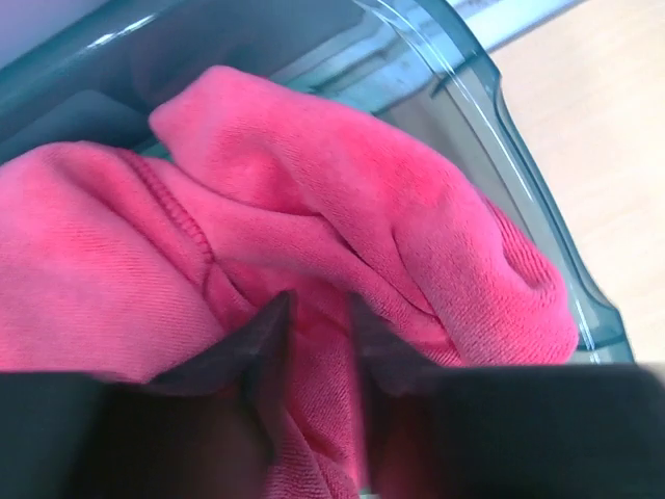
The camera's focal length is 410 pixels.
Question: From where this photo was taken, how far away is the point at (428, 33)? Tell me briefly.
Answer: Approximately 126 millimetres.

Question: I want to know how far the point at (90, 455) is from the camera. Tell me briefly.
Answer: 34 millimetres.

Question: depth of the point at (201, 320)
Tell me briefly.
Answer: Looks like 124 millimetres.

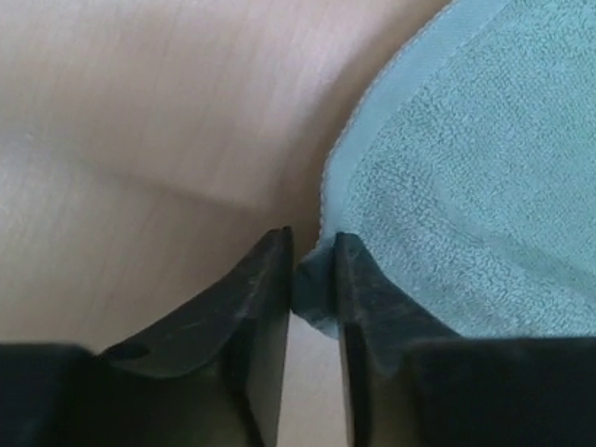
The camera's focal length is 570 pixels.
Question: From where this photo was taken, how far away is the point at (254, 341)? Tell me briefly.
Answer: Approximately 80 millimetres.

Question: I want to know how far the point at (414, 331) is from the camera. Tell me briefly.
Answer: 83 millimetres.

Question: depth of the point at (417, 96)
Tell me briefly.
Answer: Looks like 149 millimetres.

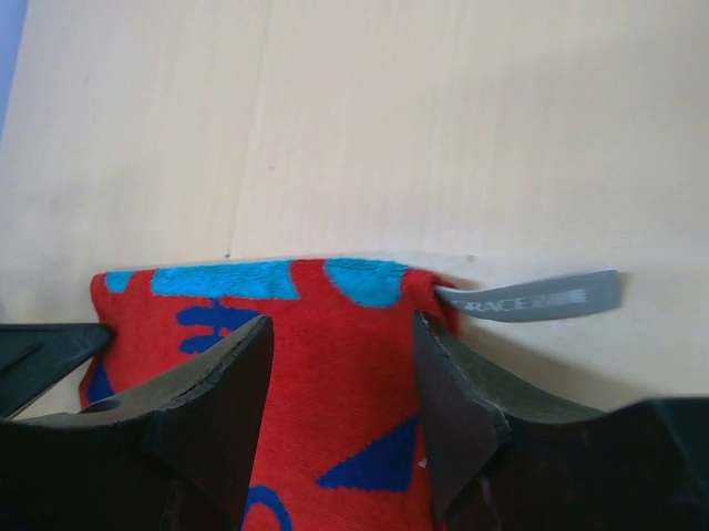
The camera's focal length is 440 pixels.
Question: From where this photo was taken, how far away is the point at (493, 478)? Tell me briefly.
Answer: Approximately 60 millimetres.

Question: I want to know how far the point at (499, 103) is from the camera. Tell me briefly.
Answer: 148 millimetres.

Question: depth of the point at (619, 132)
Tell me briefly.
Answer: Looks like 125 millimetres.

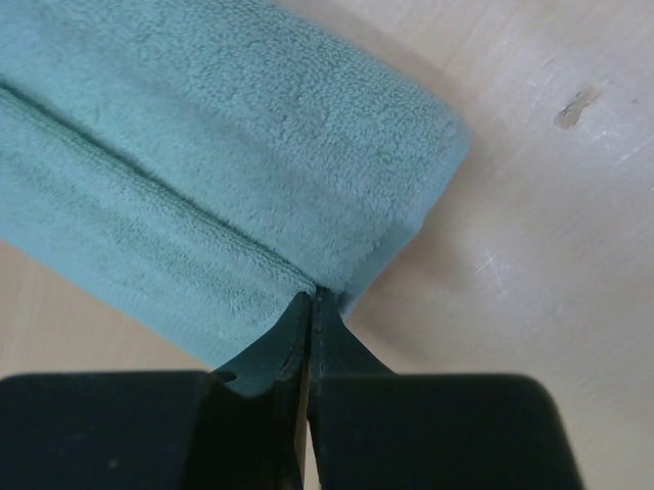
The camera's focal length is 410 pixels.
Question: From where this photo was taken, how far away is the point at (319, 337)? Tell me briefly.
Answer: Approximately 98 millimetres.

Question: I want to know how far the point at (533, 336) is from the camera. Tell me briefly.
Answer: 149 millimetres.

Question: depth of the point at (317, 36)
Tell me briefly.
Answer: Looks like 120 millimetres.

